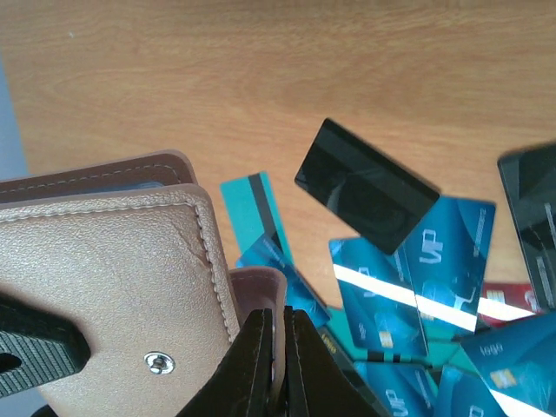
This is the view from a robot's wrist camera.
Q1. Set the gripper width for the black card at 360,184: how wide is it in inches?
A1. 2.0 inches

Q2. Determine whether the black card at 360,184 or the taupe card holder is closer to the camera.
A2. The taupe card holder

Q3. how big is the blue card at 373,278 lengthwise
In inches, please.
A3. 3.3 inches

